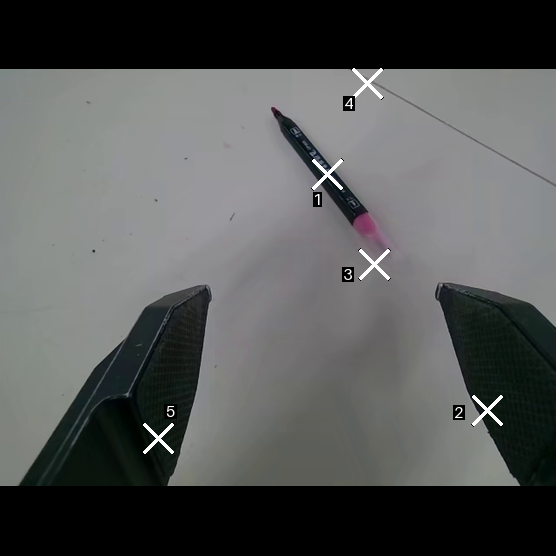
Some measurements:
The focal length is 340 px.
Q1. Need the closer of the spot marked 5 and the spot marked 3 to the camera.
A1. I'd say the spot marked 5.

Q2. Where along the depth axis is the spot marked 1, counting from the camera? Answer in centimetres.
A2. It's 18.1 cm away.

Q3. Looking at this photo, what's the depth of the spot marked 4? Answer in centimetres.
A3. Roughly 21.7 cm from the viewpoint.

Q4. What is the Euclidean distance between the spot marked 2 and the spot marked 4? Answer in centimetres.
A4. Around 20.9 cm, point to point.

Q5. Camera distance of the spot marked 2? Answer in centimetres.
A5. Looks like 7.8 cm.

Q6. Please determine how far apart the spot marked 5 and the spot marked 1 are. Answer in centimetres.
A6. The distance is about 15.3 cm.

